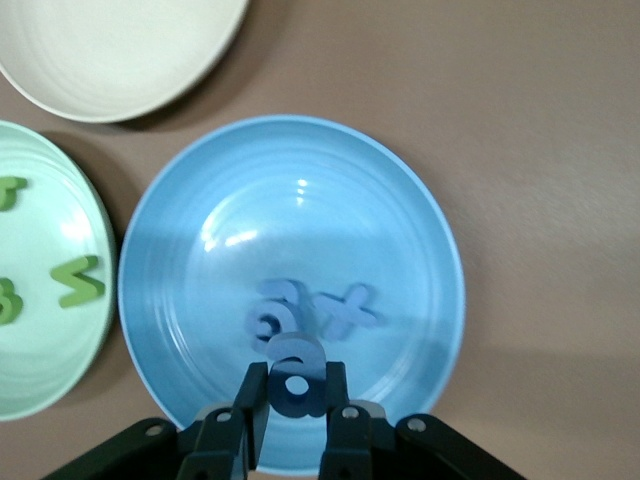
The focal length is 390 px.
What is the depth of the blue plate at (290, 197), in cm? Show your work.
Actual span ≈ 19.5 cm
Edge pixels: (120, 274), (460, 265)
Apparent span = √((460 - 120)² + (274 - 265)²) = 340 px
Depth = focal length × actual span / apparent span = 390 × 19.5 / 340 = 22.4 cm
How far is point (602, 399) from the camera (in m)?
0.20
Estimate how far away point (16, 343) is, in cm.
28.2
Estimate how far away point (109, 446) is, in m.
0.10
